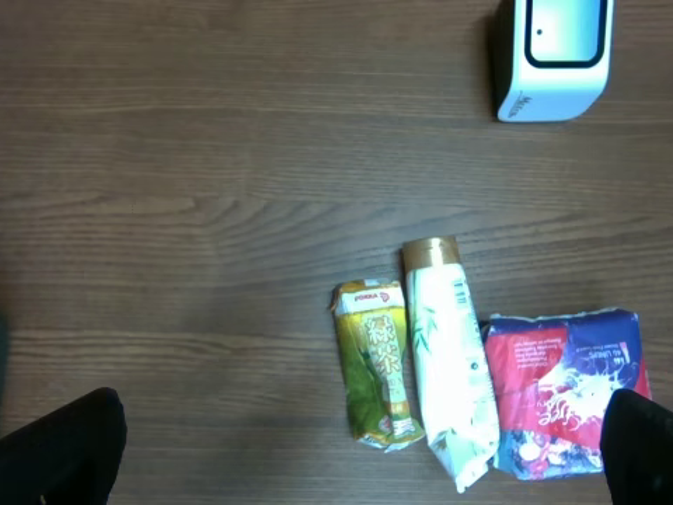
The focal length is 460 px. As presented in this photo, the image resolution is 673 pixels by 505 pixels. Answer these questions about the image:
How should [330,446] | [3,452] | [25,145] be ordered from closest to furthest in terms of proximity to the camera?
[3,452] < [330,446] < [25,145]

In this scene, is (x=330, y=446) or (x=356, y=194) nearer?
(x=330, y=446)

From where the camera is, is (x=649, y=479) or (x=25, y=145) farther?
(x=25, y=145)

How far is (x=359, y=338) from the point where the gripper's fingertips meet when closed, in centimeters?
27.5

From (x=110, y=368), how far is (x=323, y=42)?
1.192 ft

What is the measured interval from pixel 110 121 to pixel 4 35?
0.437 ft

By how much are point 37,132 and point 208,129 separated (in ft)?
0.512

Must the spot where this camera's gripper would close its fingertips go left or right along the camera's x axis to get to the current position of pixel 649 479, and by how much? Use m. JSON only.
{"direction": "right", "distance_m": 0.049}

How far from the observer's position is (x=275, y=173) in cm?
43.2

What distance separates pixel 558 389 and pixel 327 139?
0.297 metres

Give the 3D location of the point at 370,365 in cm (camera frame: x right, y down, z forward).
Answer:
(2.8, 8.9, 36.0)

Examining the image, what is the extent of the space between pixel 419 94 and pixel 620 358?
298 millimetres

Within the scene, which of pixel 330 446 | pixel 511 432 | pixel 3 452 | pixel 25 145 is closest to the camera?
pixel 3 452

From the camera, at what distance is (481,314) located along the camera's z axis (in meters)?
0.418

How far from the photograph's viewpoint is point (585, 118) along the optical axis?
17.79 inches

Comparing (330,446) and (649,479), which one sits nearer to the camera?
(649,479)

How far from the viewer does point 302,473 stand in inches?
15.44

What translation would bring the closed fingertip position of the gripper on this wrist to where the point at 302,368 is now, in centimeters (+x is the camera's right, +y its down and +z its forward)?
(-3.3, 6.9, 31.0)

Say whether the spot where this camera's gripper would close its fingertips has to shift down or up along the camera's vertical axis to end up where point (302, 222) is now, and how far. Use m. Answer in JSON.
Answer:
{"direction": "up", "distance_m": 0.062}

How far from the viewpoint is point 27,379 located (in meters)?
0.397

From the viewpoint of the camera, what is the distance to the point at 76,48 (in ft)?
1.459

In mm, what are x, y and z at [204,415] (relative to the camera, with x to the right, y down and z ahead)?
(-114, 141, 397)

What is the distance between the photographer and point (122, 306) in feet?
1.341

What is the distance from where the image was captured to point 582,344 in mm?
358

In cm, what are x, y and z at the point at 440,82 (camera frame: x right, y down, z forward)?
(10.5, -17.1, 45.2)

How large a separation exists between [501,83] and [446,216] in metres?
0.137

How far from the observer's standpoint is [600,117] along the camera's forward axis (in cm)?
45.3
